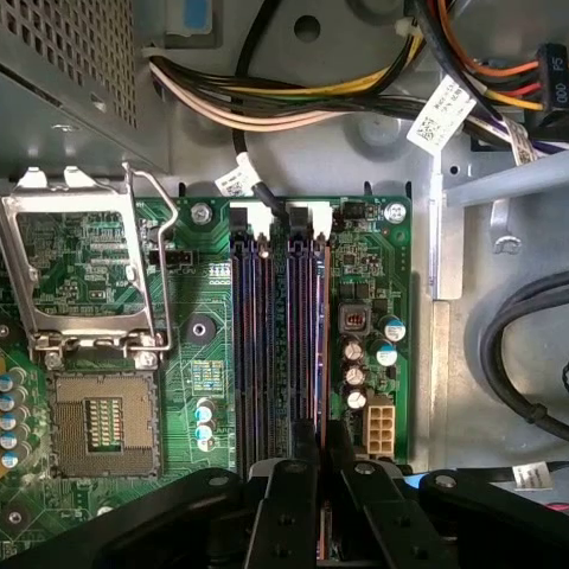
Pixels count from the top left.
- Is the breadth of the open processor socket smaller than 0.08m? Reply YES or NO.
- YES
